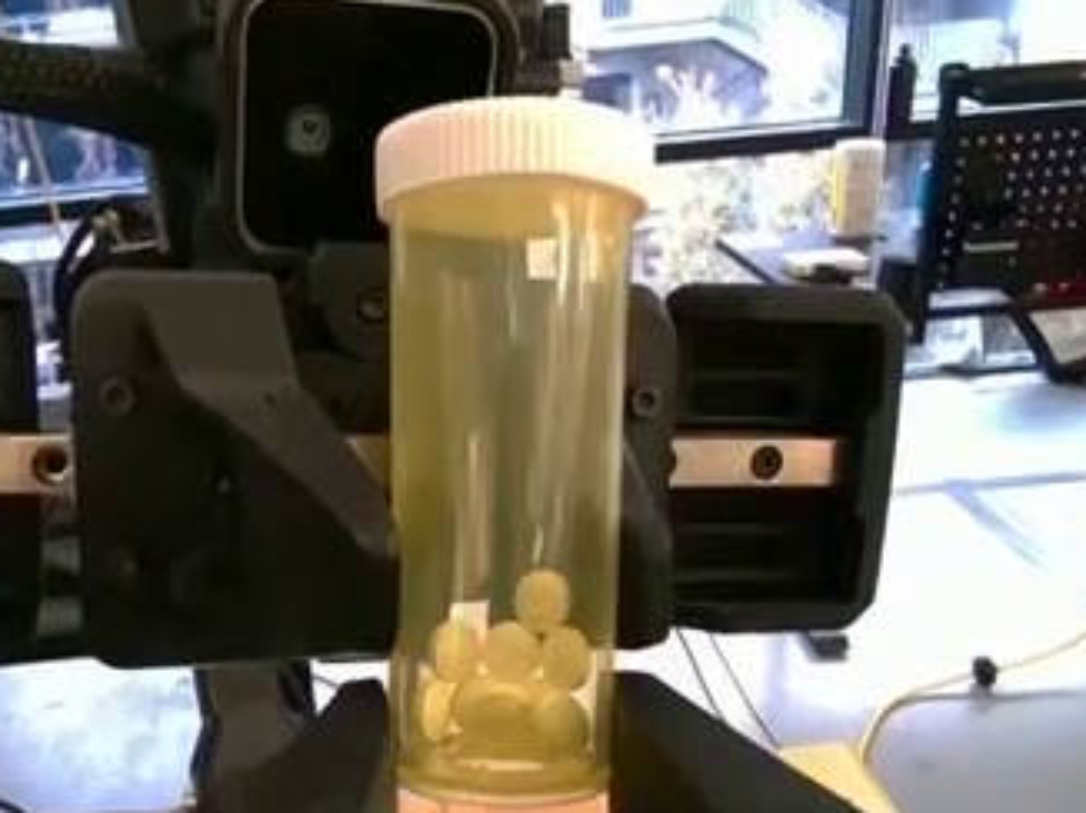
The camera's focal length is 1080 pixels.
- How wide is the yellowish bottle from the gripper's point of view?
[a] 2.2 cm
[b] 4.8 cm
- a
- Next: overall length of the yellowish bottle.
[a] 13.9 cm
[b] 3.1 cm
[c] 6.5 cm
- c
- Estimate the distance from the camera to the yellowish bottle.
[a] 14.0 cm
[b] 6.9 cm
[c] 9.8 cm
[d] 20.1 cm
- c
